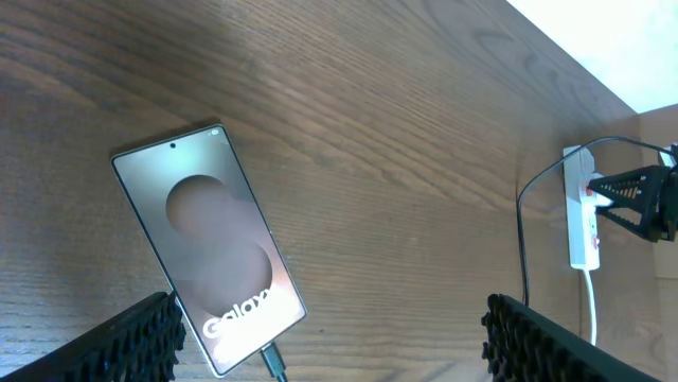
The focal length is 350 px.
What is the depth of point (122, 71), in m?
0.230
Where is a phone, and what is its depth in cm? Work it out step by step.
Pixel: (182, 179)
Endpoints: (165, 140), (259, 349)
Size in pixels = sqrt((259 - 165)^2 + (349 - 140)^2) = 229 px
Physical size: about 16.1 cm
Depth = focal length * physical size / size in pixels = 350 * 16.1 / 229 = 24.6 cm
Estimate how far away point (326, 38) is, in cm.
33.4
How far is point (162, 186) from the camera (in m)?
0.228
